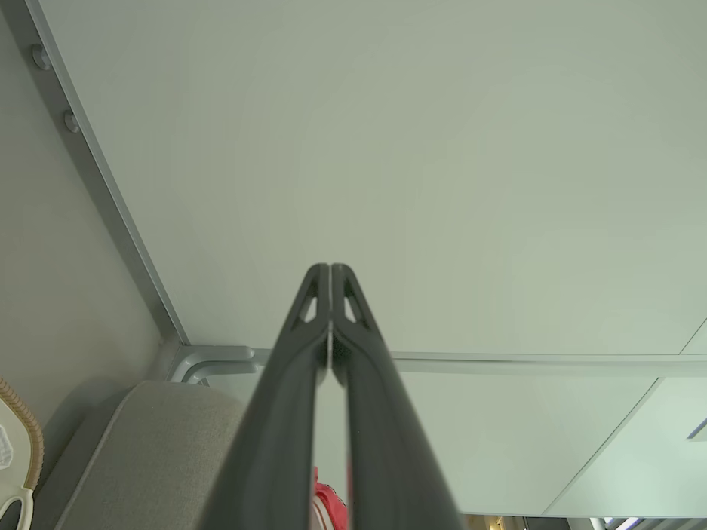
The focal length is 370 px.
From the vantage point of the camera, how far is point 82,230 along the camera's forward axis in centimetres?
61.6

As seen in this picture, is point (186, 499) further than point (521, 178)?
No

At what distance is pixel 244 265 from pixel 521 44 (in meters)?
0.57

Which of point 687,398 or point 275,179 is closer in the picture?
point 275,179

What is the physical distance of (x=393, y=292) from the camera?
0.75 m

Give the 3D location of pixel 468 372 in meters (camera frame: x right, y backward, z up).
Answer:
(0.268, -0.879, -0.249)

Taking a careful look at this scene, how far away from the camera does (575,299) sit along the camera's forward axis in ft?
2.41

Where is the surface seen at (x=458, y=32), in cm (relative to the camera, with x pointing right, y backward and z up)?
(13.2, -45.6, 29.2)

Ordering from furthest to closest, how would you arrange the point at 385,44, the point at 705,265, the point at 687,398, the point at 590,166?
the point at 687,398, the point at 705,265, the point at 590,166, the point at 385,44

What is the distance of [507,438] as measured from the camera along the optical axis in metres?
1.06

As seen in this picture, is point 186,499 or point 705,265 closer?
point 186,499

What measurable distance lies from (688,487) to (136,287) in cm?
176.7

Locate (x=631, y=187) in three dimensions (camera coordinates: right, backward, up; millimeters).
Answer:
(423, -579, 119)

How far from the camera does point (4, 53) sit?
1.481 feet

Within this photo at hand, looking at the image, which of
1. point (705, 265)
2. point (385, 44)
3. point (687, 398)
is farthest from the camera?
point (687, 398)

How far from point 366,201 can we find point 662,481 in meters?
1.36

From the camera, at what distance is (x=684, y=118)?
0.51 meters

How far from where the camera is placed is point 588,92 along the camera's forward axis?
1.620 feet

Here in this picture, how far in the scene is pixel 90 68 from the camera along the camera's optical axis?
480 mm

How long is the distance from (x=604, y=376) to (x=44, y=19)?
1.23 metres

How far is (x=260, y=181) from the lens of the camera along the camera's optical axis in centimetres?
59.8

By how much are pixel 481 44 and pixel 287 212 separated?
0.38m

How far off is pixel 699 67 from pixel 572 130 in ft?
0.52
